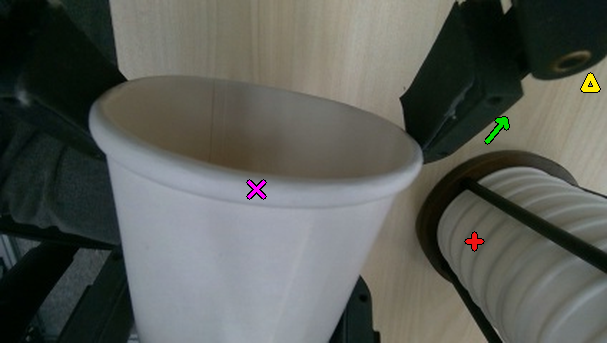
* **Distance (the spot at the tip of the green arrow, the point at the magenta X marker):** 20.3 cm
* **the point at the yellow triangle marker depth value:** 18.7 cm
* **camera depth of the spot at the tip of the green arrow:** 19.7 cm
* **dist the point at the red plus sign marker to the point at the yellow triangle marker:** 12.4 cm
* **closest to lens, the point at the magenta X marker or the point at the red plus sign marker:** the point at the magenta X marker
